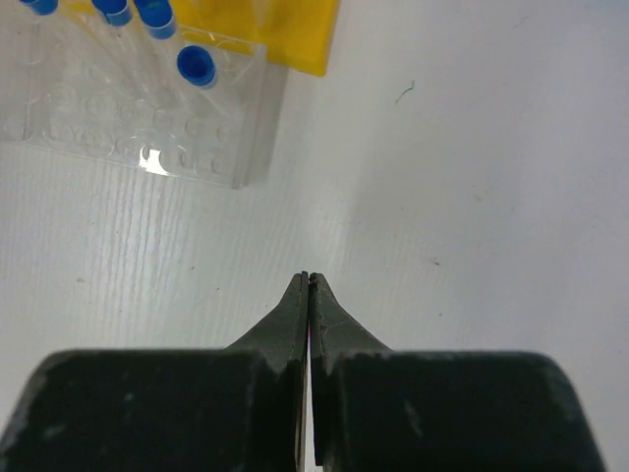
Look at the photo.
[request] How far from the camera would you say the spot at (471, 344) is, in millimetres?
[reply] 269 mm
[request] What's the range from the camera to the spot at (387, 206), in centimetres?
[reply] 24.7 cm
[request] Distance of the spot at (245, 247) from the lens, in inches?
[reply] 9.6 in
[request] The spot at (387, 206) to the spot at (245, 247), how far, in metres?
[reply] 0.095 m
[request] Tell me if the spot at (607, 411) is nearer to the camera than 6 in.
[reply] nope
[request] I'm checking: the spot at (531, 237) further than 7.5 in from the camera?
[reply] yep
